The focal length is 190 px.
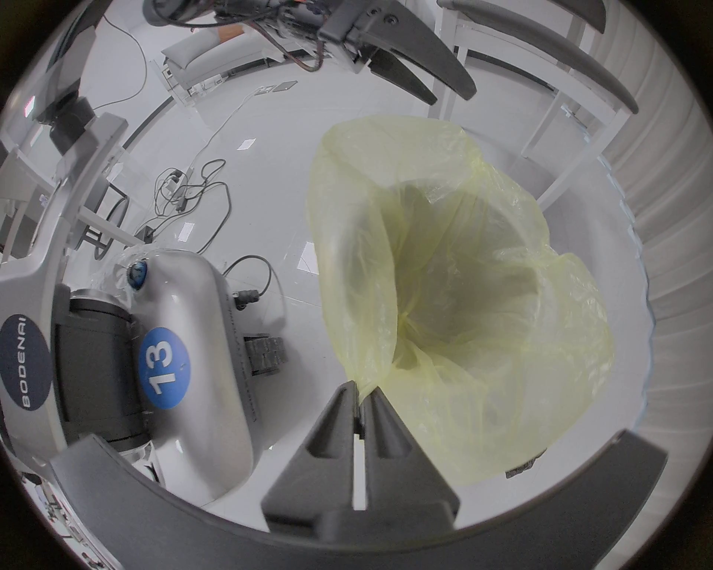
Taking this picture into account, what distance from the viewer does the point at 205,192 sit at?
57.8 centimetres

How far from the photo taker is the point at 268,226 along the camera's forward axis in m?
0.49

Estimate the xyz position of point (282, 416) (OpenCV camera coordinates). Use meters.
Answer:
(-0.164, 0.294, 0.361)

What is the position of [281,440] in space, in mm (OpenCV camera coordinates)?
(-169, 352, 346)

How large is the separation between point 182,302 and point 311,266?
0.29m

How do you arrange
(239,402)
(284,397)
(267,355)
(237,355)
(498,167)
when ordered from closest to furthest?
(239,402)
(237,355)
(267,355)
(284,397)
(498,167)

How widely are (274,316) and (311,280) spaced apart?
0.397ft

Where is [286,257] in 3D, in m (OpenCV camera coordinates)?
(-0.174, -0.069, 0.461)

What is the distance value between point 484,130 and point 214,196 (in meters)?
1.08

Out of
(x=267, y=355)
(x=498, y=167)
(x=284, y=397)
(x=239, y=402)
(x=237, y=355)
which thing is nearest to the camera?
(x=239, y=402)

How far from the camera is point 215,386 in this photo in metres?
0.17

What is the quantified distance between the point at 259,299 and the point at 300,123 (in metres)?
0.73

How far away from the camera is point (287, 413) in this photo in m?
0.36

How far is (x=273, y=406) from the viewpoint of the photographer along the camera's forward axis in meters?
0.37

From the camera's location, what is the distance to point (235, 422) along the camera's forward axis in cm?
16.5

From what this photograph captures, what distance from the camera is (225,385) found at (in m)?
0.18

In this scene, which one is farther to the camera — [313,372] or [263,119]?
[263,119]

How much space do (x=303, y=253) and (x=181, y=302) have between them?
11.90 inches

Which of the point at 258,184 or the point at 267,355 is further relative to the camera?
the point at 258,184

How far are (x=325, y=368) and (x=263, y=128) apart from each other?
0.97 m

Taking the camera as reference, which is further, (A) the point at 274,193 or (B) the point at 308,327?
(A) the point at 274,193

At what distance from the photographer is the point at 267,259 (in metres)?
0.47

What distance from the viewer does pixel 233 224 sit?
514 millimetres
